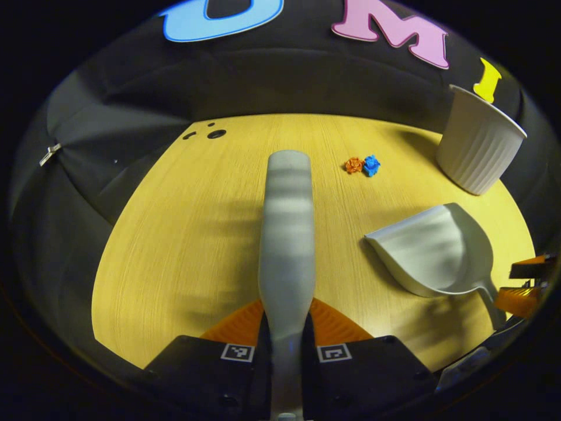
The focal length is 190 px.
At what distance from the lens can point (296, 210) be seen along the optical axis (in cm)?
12.5

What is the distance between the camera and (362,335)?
0.07m

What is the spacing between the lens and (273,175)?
0.14 meters

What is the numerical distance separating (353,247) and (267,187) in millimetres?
156

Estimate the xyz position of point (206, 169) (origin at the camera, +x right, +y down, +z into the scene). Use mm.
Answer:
(-149, -93, 349)

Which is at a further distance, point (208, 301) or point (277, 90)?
point (277, 90)

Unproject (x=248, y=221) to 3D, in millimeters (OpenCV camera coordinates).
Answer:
(-45, 18, 260)

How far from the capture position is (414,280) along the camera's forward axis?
0.16 meters

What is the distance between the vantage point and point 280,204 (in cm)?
12.6

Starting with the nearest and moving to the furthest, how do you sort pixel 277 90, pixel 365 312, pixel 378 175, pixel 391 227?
pixel 365 312, pixel 391 227, pixel 378 175, pixel 277 90

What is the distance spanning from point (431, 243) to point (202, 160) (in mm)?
465

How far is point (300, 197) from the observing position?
13.1 cm

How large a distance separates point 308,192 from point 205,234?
0.18m

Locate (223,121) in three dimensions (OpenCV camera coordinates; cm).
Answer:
(-18.1, -31.9, 51.2)

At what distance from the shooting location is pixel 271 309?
0.10m

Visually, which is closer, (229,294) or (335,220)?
(229,294)

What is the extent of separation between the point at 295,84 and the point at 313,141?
0.22 metres

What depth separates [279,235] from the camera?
0.12 meters

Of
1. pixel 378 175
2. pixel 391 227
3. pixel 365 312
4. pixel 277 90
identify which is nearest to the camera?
pixel 365 312

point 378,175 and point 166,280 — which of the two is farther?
point 378,175

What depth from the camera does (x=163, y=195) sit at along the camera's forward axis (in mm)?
307

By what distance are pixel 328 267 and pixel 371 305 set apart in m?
0.08

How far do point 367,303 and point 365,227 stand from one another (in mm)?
121
